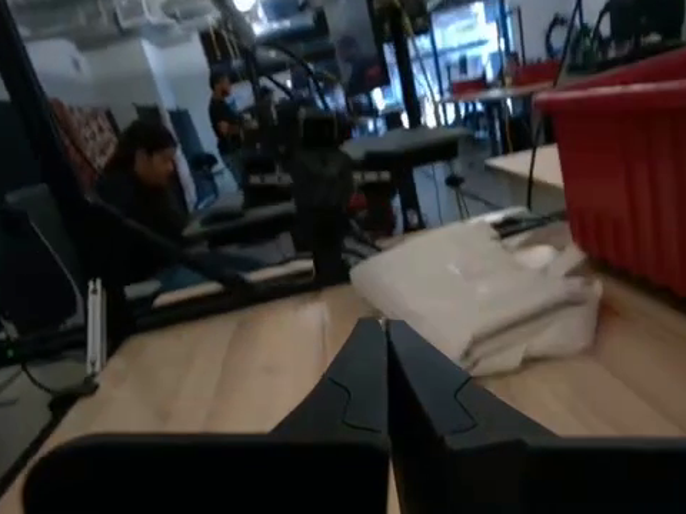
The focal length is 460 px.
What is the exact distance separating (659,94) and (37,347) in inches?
35.86

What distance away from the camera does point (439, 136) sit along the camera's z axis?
1.301m

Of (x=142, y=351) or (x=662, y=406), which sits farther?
(x=142, y=351)

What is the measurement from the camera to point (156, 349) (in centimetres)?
70.2

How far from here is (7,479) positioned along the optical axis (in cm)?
47.0

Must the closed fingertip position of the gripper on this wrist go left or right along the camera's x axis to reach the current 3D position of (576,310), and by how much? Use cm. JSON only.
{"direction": "right", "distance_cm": 23.1}

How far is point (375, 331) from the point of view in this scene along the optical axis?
3.84 inches

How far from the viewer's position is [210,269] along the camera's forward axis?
2.520 ft

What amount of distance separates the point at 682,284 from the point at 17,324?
979 mm

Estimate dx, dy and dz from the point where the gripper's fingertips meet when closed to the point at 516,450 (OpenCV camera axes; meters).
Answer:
(0.006, -0.001, -0.067)

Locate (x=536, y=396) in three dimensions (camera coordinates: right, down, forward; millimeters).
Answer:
(173, 124, 412)

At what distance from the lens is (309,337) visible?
2.035 ft

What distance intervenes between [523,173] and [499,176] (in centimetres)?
16.0

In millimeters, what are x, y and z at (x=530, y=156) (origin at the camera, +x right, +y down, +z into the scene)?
(513, -275, 1268)

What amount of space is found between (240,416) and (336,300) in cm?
26.6

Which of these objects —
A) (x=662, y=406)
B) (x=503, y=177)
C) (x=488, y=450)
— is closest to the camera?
(x=488, y=450)

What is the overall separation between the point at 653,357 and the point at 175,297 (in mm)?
745

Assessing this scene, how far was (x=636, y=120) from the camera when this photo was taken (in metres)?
0.429

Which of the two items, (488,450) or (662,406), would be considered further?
(662,406)

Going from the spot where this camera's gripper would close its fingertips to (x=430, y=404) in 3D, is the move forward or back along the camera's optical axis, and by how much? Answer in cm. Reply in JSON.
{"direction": "back", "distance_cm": 4.2}

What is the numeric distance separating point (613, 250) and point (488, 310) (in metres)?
0.186

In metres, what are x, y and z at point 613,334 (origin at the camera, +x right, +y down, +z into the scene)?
(0.273, 0.079, 0.467)

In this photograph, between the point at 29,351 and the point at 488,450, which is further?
the point at 29,351

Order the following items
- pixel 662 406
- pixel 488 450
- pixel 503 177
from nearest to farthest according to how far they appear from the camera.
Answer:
pixel 488 450
pixel 662 406
pixel 503 177

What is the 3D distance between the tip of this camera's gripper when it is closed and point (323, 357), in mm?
466

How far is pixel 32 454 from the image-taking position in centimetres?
50.6

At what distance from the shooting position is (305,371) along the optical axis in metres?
0.541
